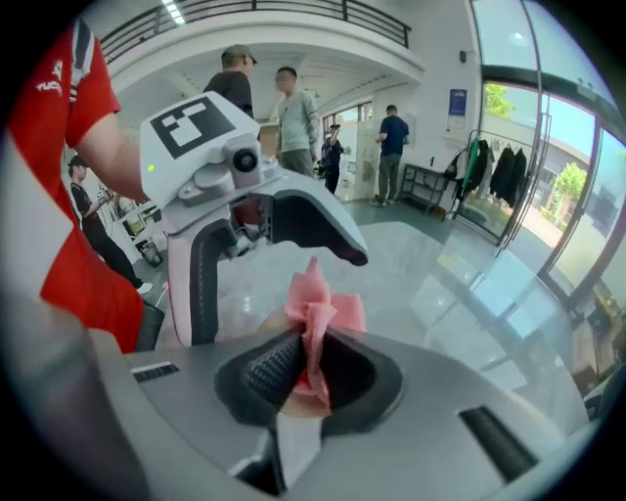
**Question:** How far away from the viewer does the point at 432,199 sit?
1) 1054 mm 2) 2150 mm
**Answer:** 2) 2150 mm

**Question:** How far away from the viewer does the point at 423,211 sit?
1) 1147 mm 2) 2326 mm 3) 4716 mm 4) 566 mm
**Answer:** 2) 2326 mm

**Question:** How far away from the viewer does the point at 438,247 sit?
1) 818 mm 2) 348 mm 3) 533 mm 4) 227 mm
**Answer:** 2) 348 mm

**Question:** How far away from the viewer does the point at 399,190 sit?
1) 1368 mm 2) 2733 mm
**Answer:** 2) 2733 mm

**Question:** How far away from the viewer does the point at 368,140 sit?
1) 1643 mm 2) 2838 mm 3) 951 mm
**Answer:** 2) 2838 mm

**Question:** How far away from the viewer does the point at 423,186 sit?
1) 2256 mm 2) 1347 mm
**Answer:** 1) 2256 mm

